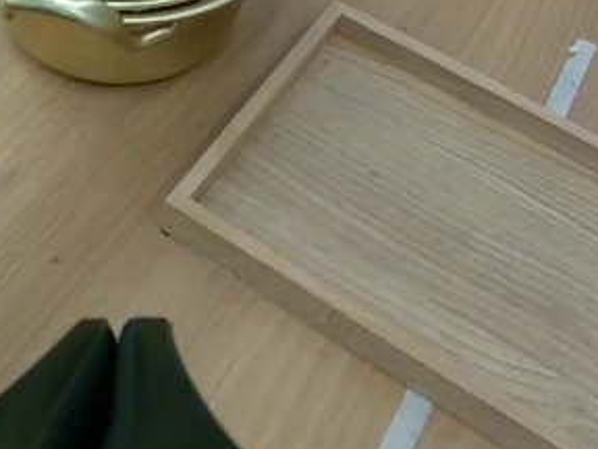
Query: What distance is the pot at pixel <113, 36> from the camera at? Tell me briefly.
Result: Depth: 0.336 m.
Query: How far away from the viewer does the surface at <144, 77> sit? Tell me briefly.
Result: 0.392 m or so.
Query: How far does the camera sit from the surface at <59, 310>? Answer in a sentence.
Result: I'd say 0.334 m.
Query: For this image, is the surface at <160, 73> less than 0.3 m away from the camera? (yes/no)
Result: No.
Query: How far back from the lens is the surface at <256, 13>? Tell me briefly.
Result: About 0.444 m from the camera.
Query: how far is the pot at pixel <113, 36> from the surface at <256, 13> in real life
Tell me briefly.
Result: Straight line: 0.128 m.
